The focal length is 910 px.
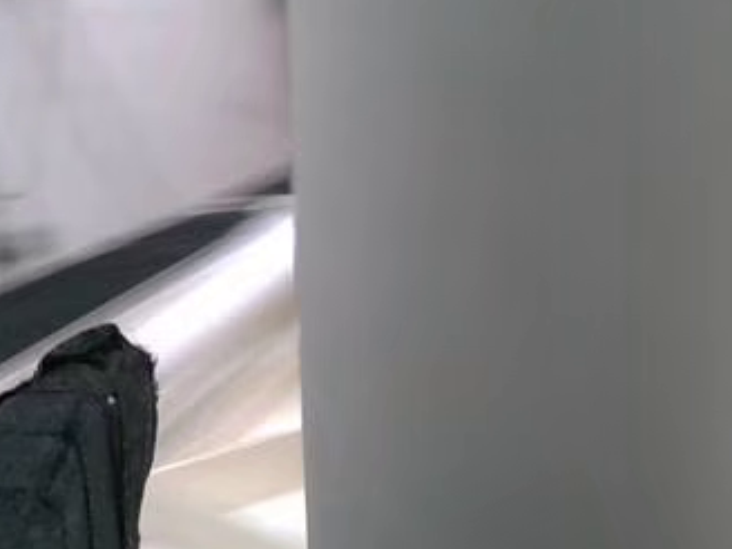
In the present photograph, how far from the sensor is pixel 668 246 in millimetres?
55

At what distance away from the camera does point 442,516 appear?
6.3cm

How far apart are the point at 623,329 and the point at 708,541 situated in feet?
0.06

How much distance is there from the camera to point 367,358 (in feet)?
0.21

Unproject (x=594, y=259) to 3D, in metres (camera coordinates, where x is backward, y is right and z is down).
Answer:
(-0.056, 0.014, -0.001)

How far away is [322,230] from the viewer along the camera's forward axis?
0.209 feet

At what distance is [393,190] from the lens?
0.191ft

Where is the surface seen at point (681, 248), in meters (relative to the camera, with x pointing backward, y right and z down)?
(-0.055, 0.019, -0.002)

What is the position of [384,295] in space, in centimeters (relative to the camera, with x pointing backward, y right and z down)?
(-6.1, 0.1, 0.1)

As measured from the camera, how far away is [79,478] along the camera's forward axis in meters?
0.07

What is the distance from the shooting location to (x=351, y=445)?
6.6 centimetres

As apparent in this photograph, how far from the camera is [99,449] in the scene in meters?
0.08

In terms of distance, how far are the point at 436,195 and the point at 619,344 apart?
0.048ft

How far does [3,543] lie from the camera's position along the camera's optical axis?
6.4cm
